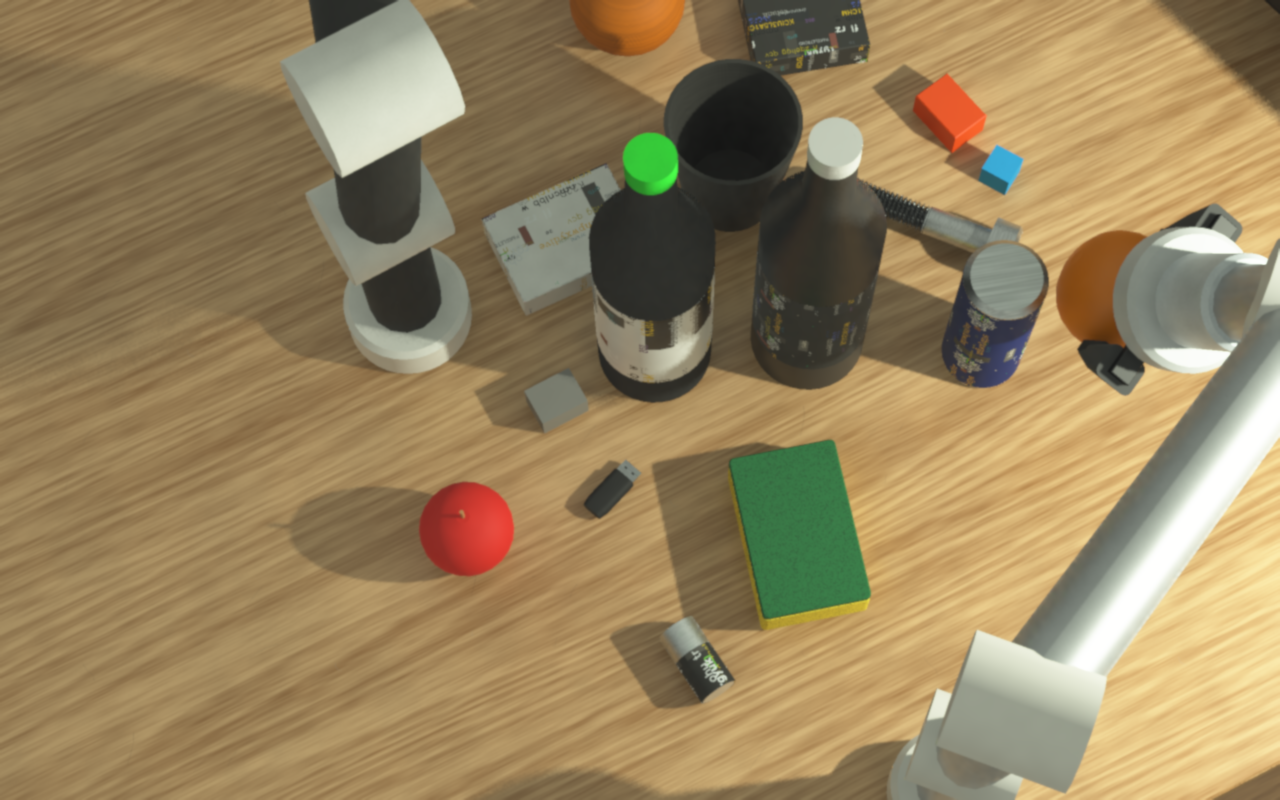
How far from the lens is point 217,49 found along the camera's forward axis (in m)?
1.66

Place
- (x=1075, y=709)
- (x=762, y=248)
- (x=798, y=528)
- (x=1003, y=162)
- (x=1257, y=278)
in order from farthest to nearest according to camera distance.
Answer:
(x=1003, y=162), (x=798, y=528), (x=762, y=248), (x=1257, y=278), (x=1075, y=709)

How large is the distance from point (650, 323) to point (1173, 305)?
1.039 ft

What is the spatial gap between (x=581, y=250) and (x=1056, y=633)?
1.977 ft

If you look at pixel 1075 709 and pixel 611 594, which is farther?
pixel 611 594

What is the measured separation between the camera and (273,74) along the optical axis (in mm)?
1654

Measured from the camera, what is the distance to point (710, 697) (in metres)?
1.49

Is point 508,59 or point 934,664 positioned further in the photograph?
point 508,59

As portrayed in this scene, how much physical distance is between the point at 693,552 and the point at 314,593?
24.8 cm

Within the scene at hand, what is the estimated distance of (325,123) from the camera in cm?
112.5

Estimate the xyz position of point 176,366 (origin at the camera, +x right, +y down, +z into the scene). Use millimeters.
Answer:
(-311, -23, 1583)

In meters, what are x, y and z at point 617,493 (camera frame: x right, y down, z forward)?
(-0.015, 0.061, 1.538)

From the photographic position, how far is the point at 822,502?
4.950 feet

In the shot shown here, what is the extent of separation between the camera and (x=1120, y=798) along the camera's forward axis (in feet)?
4.85

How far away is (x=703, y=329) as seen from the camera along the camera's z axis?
58.55 inches

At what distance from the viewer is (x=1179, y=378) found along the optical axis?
157.0cm

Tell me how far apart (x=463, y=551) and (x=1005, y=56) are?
20.66 inches
